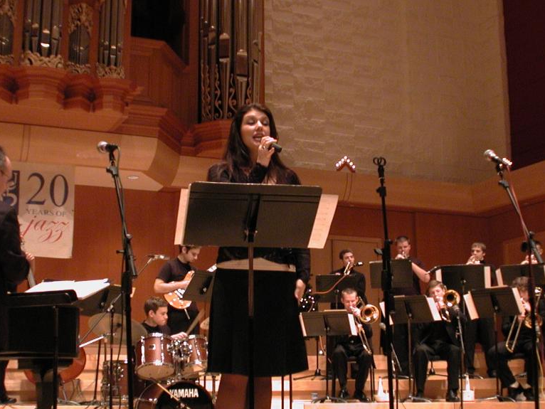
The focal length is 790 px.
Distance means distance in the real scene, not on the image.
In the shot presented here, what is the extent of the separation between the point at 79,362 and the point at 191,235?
5.45 meters

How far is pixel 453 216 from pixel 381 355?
9.27 ft

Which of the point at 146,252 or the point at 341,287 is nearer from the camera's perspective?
the point at 341,287

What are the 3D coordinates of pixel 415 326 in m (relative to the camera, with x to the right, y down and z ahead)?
(1.54, 1.31, 8.42)

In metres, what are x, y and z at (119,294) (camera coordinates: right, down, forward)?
(-1.09, 0.64, 5.59)

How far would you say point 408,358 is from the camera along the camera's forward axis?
26.3ft

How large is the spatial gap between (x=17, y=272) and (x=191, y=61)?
674cm

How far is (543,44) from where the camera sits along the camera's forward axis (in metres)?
11.4

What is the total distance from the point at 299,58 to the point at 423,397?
550 centimetres

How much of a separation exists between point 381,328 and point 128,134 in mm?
4039

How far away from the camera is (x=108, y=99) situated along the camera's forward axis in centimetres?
853

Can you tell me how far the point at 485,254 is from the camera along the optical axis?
40.0 feet

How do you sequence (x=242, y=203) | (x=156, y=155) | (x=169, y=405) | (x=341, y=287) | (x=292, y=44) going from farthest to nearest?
(x=292, y=44) > (x=156, y=155) > (x=341, y=287) > (x=169, y=405) > (x=242, y=203)

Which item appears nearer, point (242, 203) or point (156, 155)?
point (242, 203)

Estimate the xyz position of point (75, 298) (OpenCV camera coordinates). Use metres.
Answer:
(-0.99, 0.47, 3.96)

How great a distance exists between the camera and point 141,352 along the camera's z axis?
585 centimetres

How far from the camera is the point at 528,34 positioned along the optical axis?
11.7 meters

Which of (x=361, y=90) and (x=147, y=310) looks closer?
(x=147, y=310)

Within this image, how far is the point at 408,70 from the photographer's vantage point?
12116 millimetres

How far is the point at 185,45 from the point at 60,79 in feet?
7.24

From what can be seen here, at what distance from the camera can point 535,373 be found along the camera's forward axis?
12.7 feet

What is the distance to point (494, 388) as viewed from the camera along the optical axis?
27.7 feet

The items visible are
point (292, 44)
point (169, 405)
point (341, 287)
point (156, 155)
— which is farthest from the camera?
point (292, 44)
